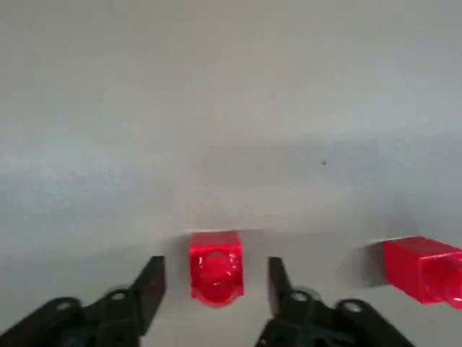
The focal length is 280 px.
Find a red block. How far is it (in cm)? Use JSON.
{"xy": [215, 252], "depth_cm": 16.8}
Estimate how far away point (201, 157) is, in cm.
19.8
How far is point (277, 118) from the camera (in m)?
0.201
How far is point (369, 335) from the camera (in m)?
0.084
